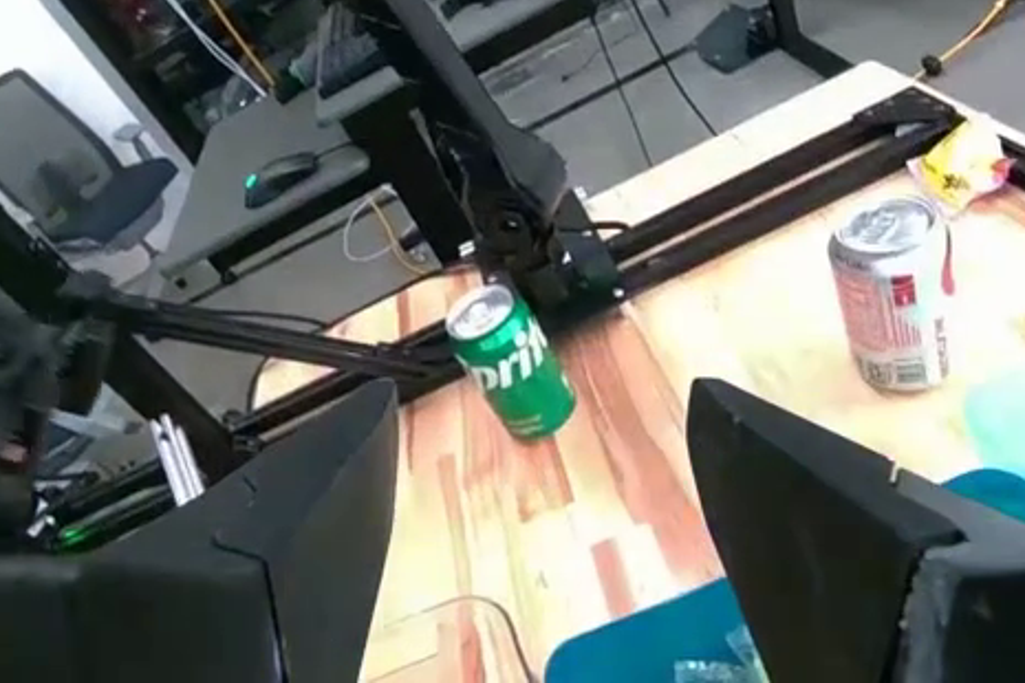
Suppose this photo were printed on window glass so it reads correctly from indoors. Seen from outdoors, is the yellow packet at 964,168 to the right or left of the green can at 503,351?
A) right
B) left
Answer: B
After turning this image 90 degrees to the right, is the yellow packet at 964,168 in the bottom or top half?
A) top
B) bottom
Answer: B
